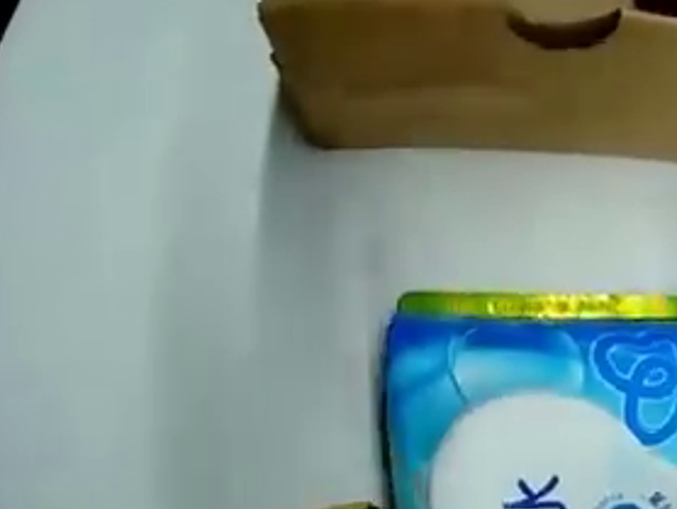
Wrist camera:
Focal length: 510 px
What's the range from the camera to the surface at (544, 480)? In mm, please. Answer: approximately 108 mm
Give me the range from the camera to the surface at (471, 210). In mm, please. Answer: approximately 190 mm
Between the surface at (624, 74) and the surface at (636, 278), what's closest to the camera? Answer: the surface at (624, 74)
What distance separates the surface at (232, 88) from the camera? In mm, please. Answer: approximately 225 mm
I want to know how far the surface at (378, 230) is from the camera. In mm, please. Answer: approximately 197 mm
